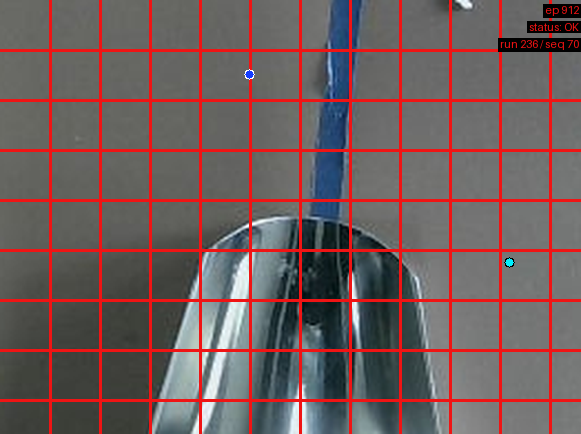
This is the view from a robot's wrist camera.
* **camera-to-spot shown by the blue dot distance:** 0.35 m.
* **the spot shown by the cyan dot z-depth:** 0.35 m.
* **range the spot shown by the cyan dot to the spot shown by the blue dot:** 0.11 m.
